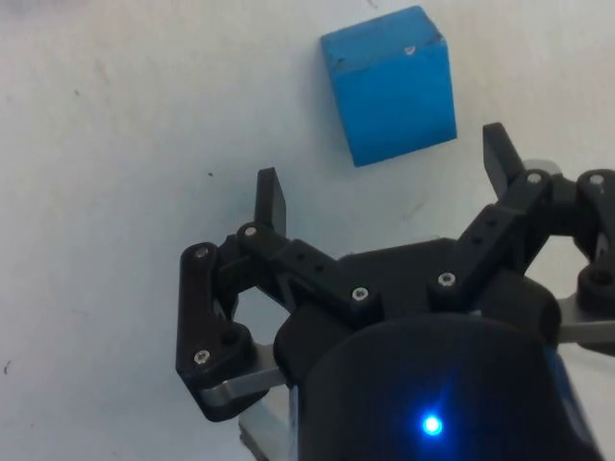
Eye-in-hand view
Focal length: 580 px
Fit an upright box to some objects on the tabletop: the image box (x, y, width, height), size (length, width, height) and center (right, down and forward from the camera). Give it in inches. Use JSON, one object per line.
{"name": "blue cube", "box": [321, 7, 135, 159], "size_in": [2.0, 1.9, 2.0], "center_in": [1.5, -2.8, 11.1]}

